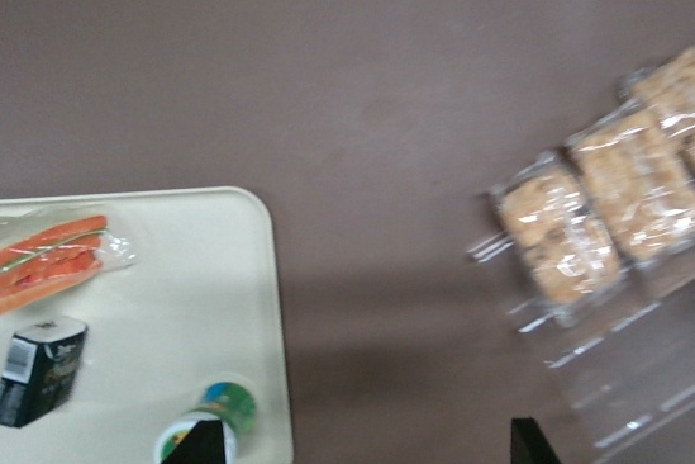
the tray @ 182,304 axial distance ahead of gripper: 10 in
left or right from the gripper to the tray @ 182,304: left
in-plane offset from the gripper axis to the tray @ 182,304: 7 in to the left / 1 in down
